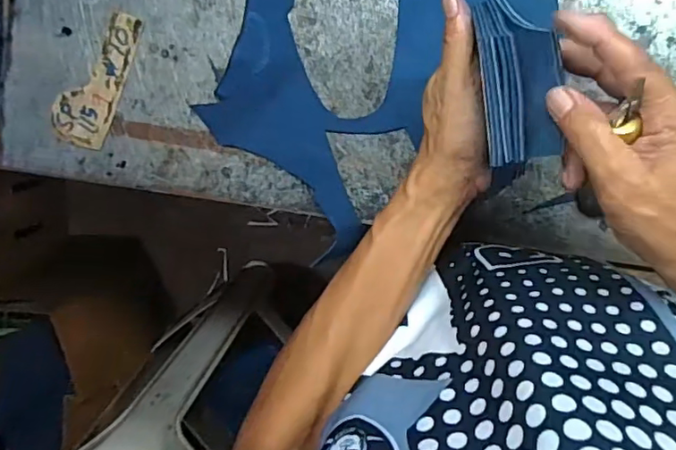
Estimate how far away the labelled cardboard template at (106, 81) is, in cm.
51.1
